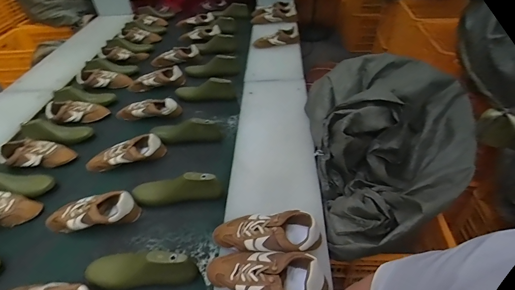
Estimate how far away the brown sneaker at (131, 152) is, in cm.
95.8
